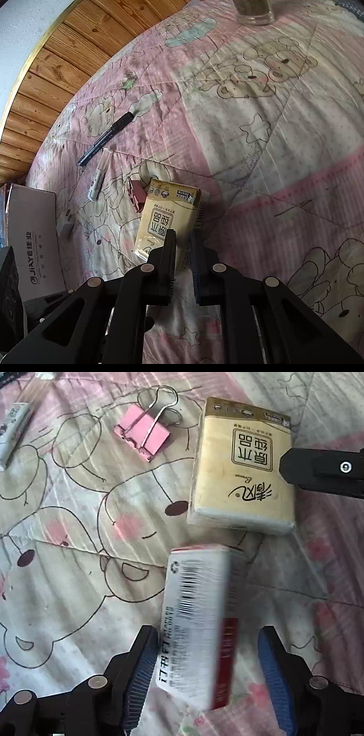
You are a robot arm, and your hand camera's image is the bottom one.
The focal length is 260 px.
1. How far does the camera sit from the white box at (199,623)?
108 mm
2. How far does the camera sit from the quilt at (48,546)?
119 mm
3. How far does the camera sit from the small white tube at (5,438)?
110 mm
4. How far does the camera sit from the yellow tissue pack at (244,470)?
122 mm
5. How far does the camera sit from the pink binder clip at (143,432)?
132 mm
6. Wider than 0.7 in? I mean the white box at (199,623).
yes
